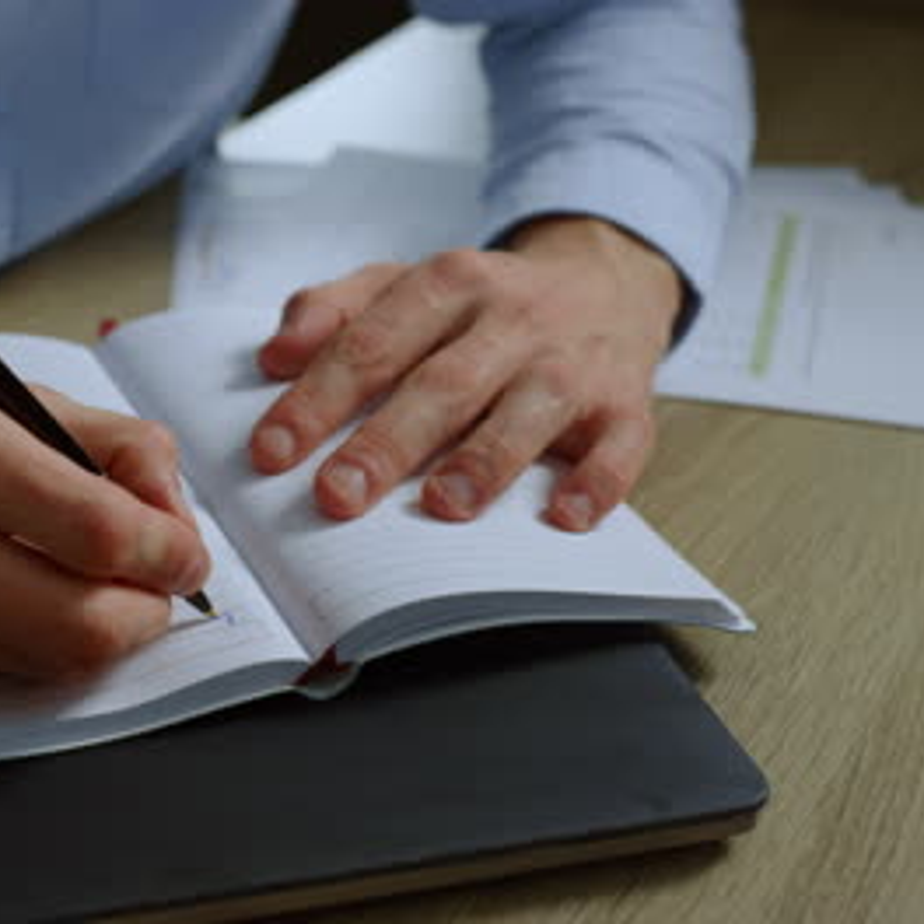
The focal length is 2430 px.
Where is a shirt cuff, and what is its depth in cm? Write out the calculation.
Pixel: (624, 204)
Edges: (498, 173), (726, 225)
Span in pixels = √((726 − 498)² + (225 − 173)²) = 234 px
Physical span ≈ 8.7 cm
Distance from the camera = focal length × physical span / span in pixels = 2430 × 8.7 / 234 = 90.3 cm
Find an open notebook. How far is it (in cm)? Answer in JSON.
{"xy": [253, 586], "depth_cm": 69.3}
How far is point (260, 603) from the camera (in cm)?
68.4
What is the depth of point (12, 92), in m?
0.92
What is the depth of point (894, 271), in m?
0.97
